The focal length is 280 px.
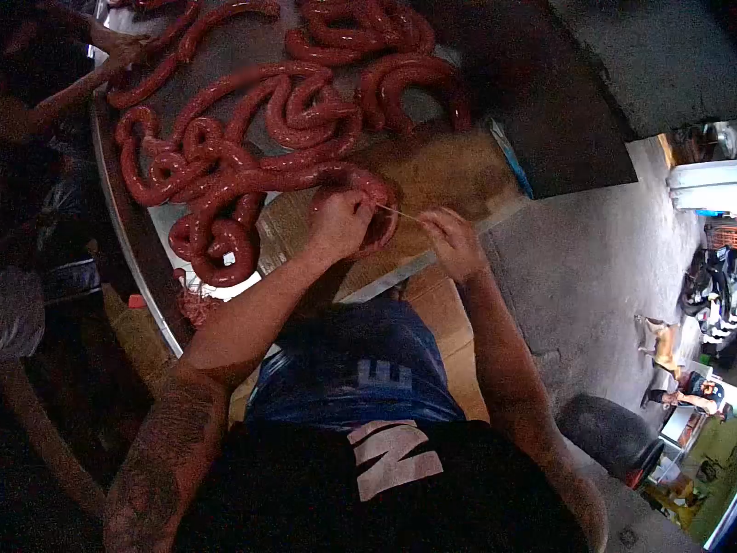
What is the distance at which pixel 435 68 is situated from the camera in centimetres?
50.2

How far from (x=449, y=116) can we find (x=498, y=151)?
0.138 metres

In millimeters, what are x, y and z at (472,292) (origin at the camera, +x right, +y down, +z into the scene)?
(150, 22, 388)

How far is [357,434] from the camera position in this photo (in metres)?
0.230

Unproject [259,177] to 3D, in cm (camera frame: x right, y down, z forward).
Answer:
(-20.2, -18.4, 47.4)

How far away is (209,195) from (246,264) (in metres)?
0.152

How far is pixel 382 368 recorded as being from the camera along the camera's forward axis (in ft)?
1.058

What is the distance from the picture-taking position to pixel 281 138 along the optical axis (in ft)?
1.573

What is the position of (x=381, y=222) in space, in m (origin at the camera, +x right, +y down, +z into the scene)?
(0.023, -0.092, 0.477)

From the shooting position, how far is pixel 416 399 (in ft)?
0.972

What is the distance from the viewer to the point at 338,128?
489 millimetres

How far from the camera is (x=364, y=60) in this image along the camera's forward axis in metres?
0.485

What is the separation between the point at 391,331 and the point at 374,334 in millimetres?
33

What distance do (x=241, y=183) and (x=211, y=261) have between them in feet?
0.511

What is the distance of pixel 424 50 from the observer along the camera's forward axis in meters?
0.497

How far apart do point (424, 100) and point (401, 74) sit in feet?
0.258

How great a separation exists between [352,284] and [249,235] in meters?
0.215

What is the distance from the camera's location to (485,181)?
545 millimetres
